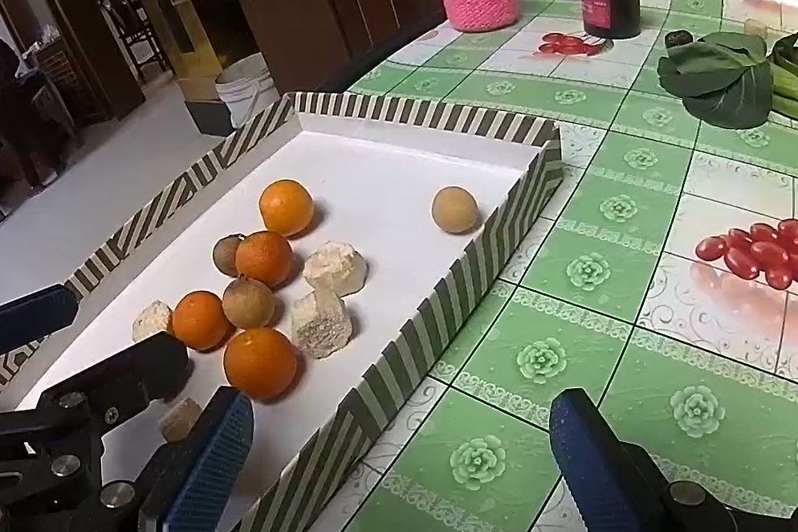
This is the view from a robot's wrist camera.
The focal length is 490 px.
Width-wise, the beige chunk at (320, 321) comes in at 2.8 cm.
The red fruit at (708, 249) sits 20.8 cm from the camera.
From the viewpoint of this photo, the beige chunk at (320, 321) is 21.3 cm away.
